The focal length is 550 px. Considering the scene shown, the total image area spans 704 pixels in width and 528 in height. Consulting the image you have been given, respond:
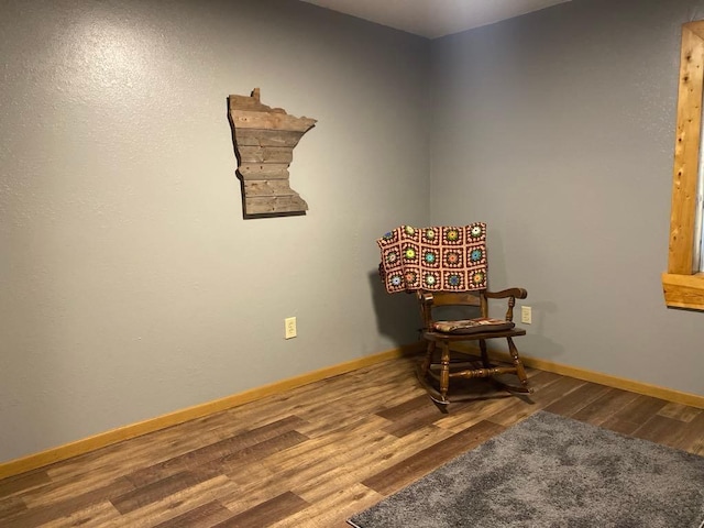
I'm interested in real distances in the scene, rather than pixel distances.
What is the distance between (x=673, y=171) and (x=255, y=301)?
7.43ft

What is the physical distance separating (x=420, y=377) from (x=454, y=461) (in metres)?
1.02

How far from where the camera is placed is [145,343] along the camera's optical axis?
2602 mm

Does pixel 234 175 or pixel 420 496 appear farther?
pixel 234 175

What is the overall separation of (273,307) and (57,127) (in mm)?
1376

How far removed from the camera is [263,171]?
114 inches

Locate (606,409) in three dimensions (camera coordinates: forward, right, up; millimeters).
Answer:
(2766, 1287, -737)

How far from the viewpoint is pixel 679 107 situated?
8.90ft

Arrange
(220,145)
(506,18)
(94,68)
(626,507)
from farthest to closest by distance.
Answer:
(506,18), (220,145), (94,68), (626,507)

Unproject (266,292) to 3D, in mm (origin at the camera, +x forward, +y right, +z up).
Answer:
(3027, -472, -155)

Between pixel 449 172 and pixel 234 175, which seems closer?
pixel 234 175

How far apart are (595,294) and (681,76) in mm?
1200

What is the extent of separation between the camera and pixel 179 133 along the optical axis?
263cm

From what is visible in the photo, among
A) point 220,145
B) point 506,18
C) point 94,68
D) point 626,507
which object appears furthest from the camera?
point 506,18

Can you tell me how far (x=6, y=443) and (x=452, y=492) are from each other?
71.0 inches

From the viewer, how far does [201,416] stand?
2.80 meters

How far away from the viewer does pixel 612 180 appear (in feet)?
9.81

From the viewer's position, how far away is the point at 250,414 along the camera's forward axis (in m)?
2.83

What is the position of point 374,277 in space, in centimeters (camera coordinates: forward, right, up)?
(358, 15, -9)

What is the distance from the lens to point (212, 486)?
212 cm

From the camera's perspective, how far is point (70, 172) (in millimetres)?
2328

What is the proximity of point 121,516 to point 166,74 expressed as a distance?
6.21ft

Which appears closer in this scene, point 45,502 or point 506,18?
point 45,502
